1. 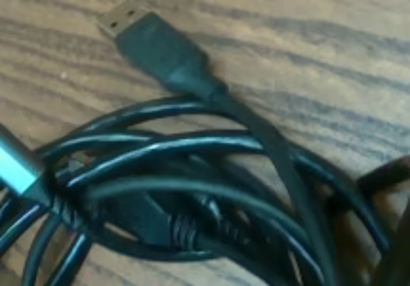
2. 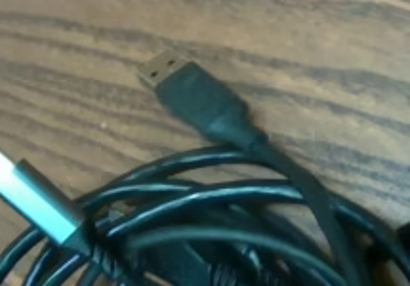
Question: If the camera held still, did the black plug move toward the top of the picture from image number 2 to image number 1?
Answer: Yes

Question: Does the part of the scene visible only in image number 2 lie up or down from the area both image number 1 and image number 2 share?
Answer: Up

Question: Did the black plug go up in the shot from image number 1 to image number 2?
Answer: No

